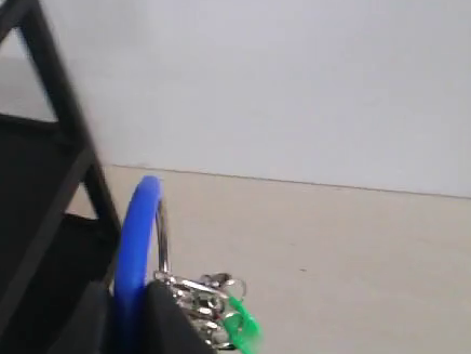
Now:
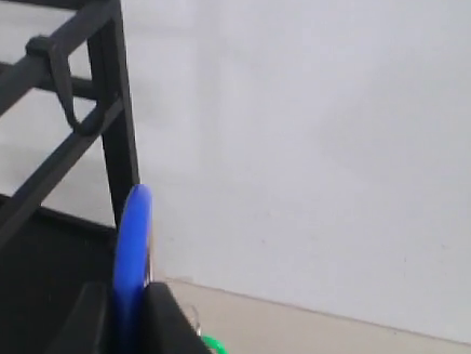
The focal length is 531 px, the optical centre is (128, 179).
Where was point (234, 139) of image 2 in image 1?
[160, 22]
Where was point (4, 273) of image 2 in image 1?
out of view
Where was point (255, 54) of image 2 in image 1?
out of view
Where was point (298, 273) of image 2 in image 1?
[240, 146]
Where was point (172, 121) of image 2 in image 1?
[97, 12]
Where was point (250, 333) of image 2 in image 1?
[201, 207]
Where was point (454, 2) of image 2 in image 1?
out of view
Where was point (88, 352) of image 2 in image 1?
on the gripper
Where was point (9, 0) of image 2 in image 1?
out of view
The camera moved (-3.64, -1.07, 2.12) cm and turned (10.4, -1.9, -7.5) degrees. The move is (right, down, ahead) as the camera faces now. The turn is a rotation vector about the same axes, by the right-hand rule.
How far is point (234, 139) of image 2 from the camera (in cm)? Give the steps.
Match in image 1: (160, 22)
Lens distortion: small
Without the rotation = (160, 22) rotated by (-10.4, 1.9, 7.5) degrees = (190, 128)
Shift in x = 190 - 234 = -44 px
Pixels from centre = 190 - 128 = 62 px
Depth = (focal length * move right - pixels from centre * move ahead) / shift = (531 * (-3.64) - 62 * 2.12) / (-44) = (-1932.84 - 131.44) / (-44) = -2064.28 / (-44) = 46.9 cm
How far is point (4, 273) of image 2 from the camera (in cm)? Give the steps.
Match in image 1: out of view, so can't triangulate
Depth: about 43.0 cm
